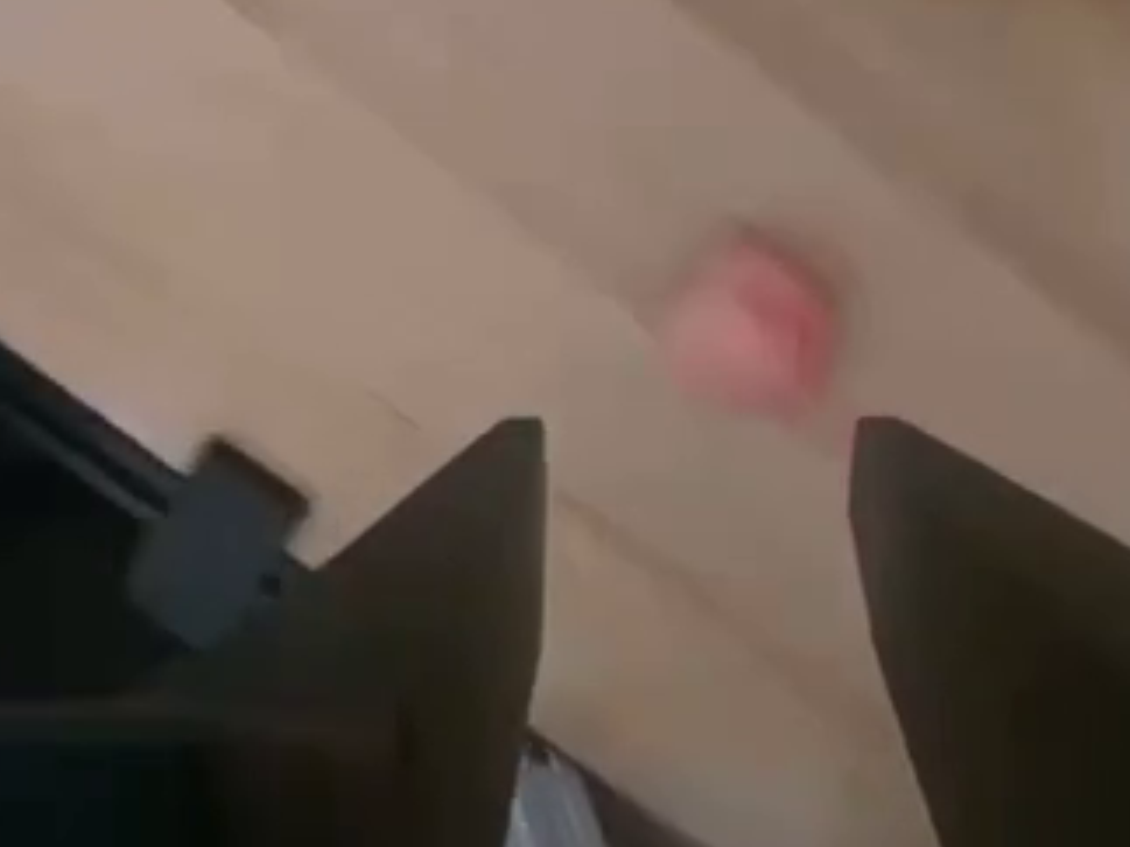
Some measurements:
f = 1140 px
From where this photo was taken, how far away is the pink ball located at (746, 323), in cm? 19.5
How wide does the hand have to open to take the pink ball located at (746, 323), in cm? 2.9
